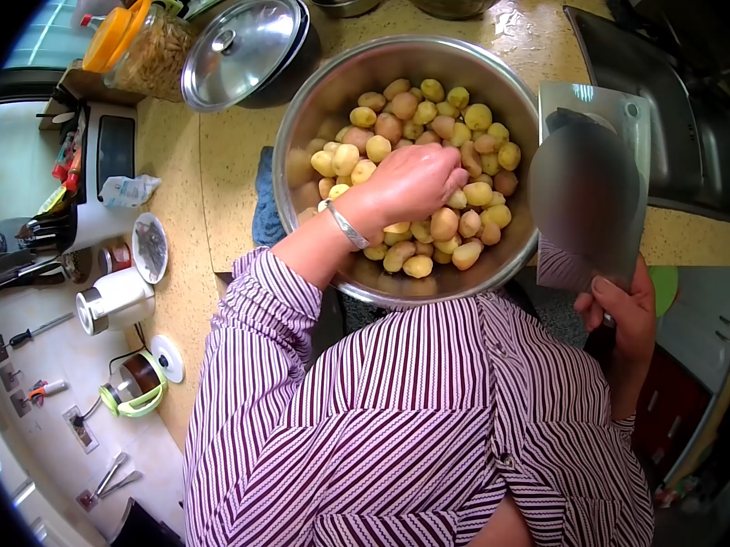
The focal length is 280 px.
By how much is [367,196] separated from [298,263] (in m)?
0.090

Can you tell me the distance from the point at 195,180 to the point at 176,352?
1.472 ft

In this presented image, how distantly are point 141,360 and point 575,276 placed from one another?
3.537ft

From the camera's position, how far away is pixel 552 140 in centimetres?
29.4

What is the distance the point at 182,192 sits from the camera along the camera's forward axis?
0.510 m

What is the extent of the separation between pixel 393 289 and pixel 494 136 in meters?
0.250

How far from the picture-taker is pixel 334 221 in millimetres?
256

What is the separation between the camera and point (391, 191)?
0.255 metres

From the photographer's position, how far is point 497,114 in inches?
11.73

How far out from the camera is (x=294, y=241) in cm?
26.3

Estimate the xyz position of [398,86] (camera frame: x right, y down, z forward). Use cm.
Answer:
(4.2, -25.6, 32.0)

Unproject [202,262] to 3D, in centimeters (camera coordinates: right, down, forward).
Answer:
(-34.2, -2.3, 52.2)

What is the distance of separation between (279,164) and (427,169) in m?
0.183

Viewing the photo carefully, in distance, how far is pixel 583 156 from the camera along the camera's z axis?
284 mm

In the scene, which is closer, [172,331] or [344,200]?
[344,200]

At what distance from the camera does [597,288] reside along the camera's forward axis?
0.191 meters

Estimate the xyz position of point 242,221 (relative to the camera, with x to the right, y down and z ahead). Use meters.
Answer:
(-0.229, -0.097, 0.482)

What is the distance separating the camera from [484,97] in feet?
0.978

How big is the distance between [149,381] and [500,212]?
37.95 inches
